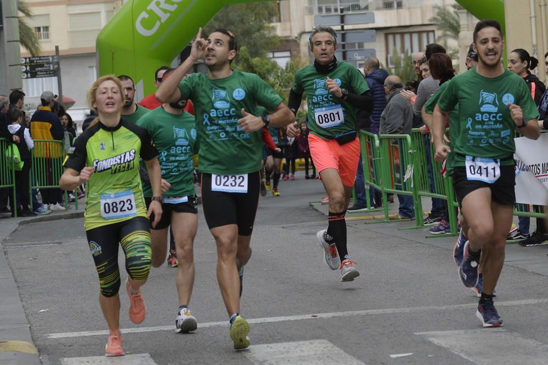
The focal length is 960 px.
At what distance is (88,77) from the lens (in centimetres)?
6531

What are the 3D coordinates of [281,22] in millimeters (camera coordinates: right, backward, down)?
(560, -67625, -11305)

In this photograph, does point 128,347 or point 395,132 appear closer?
point 128,347

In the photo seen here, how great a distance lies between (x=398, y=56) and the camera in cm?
6506

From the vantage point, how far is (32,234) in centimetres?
1402

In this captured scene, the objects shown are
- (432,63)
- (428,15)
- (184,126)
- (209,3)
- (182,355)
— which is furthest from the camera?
(428,15)

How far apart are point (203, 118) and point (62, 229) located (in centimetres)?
880

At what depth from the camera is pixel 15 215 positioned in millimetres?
16688

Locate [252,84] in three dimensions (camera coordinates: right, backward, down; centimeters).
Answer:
(-14, -644, -66)

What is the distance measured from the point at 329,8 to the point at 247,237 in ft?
210

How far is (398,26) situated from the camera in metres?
67.8

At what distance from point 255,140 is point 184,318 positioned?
129 cm

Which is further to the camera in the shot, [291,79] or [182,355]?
[291,79]

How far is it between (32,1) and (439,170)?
6129 cm

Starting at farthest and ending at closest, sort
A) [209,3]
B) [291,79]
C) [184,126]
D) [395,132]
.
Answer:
[291,79] > [209,3] > [395,132] > [184,126]

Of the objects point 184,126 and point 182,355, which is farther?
point 184,126

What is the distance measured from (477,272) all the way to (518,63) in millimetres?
3902

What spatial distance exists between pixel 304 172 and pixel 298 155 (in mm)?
2961

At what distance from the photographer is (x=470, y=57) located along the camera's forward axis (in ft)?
28.9

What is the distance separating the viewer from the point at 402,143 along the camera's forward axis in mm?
12539

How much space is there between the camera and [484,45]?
6266 mm

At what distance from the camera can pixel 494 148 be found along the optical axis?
20.6ft

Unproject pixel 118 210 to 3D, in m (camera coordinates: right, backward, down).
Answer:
(-0.97, -5.99, 0.18)
